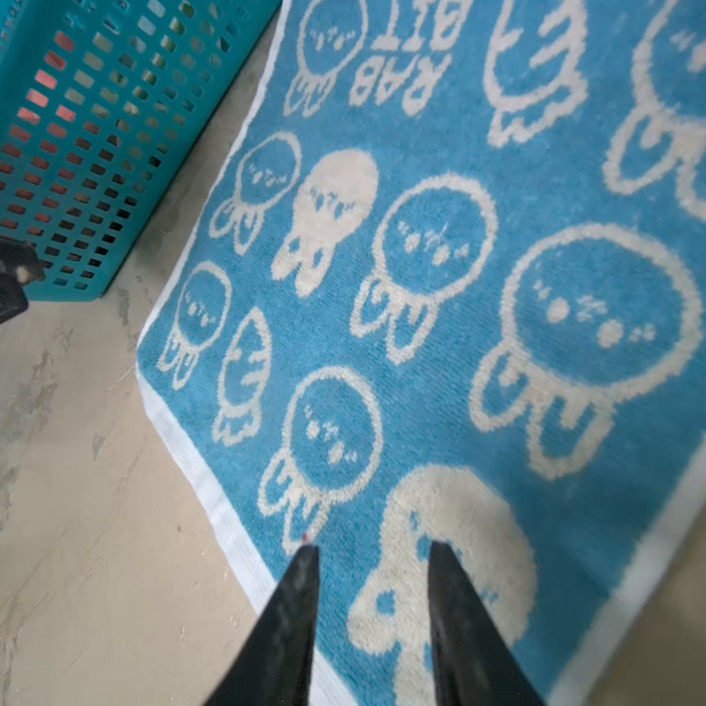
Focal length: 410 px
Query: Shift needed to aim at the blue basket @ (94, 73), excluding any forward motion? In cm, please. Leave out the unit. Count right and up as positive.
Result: -15.2, +11.1
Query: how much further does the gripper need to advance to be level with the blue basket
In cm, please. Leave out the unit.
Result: 20.3
